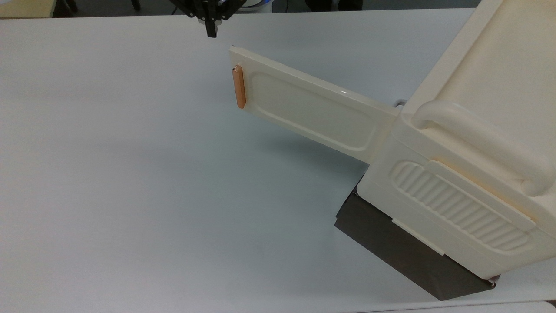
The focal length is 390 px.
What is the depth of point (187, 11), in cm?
60.5
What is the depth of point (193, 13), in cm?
60.8
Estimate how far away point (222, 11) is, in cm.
60.9
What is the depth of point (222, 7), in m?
0.61
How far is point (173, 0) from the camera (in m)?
0.59
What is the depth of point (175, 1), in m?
0.59
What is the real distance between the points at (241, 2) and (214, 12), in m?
0.05
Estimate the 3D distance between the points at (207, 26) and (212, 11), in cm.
4.1
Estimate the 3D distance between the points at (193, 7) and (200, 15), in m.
0.02
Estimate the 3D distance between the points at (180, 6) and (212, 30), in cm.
6.4
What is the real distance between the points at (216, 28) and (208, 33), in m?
0.01
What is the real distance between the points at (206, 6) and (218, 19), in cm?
2.6
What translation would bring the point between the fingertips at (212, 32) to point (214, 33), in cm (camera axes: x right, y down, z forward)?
0.6, 0.4, -1.1
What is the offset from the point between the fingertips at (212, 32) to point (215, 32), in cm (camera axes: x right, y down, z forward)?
0.6, 0.4, -1.2
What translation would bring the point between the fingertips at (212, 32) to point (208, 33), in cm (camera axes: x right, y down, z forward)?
-0.4, 0.5, -1.3
